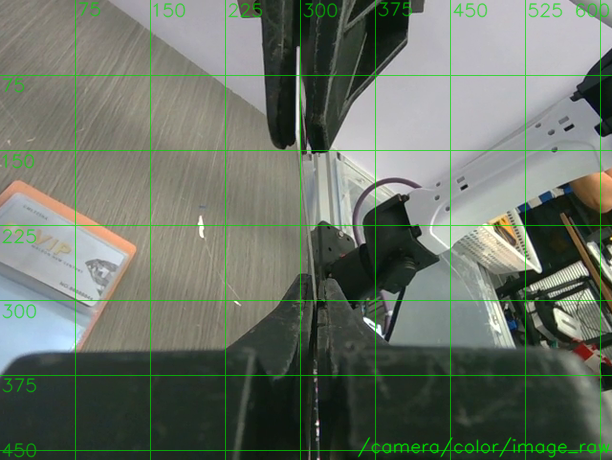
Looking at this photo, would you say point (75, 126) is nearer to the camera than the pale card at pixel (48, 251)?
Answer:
no
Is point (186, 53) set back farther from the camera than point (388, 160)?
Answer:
no
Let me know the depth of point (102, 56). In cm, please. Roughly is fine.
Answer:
48 cm
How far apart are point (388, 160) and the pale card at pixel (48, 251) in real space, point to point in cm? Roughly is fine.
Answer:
61 cm
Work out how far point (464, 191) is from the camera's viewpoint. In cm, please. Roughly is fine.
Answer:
41 cm
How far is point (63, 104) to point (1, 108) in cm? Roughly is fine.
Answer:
6 cm
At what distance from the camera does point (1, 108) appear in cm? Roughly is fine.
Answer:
36 cm
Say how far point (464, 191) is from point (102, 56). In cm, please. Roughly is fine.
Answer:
43 cm
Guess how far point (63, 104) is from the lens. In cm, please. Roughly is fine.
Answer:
40 cm
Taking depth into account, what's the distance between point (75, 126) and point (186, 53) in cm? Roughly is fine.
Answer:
25 cm
